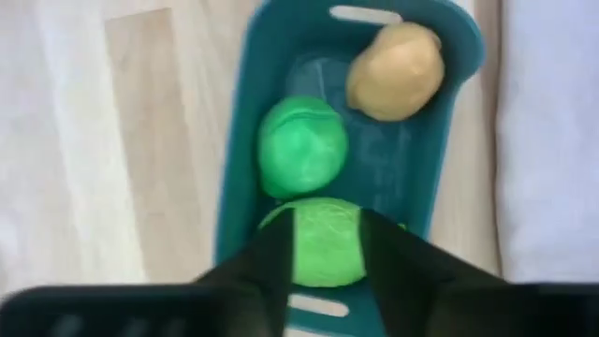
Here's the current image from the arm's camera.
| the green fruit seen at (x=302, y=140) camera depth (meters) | 0.144 |
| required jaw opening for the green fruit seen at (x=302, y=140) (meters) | 0.044 |
